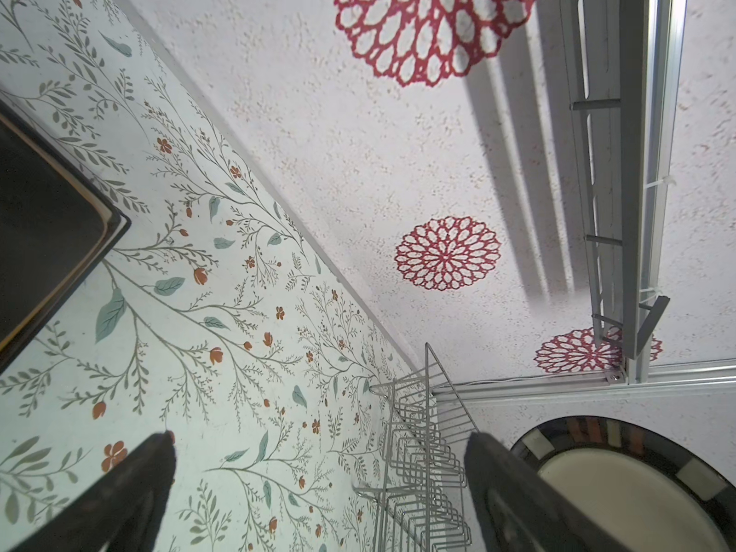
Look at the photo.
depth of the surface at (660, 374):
29.2 in
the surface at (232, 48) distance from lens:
13.4 in
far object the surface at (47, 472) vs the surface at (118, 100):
The surface at (118, 100)
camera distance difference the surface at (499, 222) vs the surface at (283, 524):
8.2 in
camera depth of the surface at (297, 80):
14.5 in
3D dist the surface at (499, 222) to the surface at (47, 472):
22.0 in
